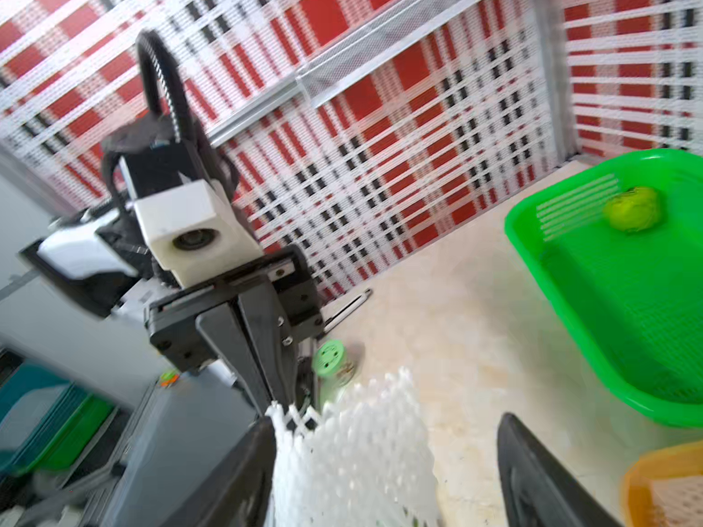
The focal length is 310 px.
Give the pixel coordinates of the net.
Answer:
[356, 468]

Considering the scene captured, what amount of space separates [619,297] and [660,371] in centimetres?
10.9

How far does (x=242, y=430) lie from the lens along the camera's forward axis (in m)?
0.631

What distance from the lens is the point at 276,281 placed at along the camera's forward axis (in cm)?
22.0

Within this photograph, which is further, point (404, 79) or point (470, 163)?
point (470, 163)

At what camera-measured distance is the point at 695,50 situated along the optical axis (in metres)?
0.399

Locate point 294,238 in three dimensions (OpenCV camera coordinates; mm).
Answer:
(-137, -58, 777)

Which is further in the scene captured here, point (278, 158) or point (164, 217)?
point (278, 158)

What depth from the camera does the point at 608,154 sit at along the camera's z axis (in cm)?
63.9

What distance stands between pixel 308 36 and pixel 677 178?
2.128ft

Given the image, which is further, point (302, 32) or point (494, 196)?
point (494, 196)

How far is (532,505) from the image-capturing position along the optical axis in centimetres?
7.4

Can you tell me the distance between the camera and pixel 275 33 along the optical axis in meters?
0.576

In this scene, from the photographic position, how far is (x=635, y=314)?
0.378 metres

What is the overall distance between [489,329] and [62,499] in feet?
3.317

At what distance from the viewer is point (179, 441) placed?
2.355 feet

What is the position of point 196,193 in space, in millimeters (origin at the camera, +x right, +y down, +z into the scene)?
(-66, -28, 139)

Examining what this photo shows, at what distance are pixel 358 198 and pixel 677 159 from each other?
1.861ft
